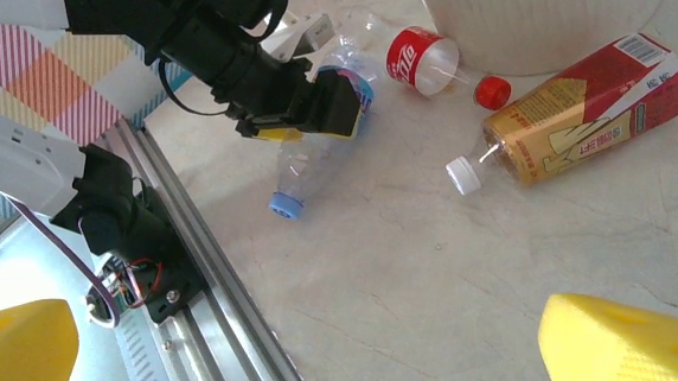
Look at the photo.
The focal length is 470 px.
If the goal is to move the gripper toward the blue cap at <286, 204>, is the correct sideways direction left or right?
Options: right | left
left
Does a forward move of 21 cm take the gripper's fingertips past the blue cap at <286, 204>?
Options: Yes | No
No
